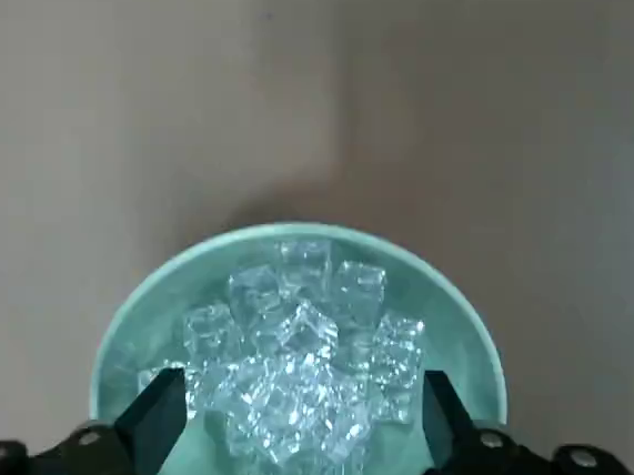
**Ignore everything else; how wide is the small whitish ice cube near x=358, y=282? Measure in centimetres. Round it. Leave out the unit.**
2

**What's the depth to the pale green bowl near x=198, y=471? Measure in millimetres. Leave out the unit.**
170

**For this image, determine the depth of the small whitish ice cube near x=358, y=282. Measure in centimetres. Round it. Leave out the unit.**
16

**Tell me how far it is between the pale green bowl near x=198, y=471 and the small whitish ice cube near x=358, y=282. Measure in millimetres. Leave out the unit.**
100

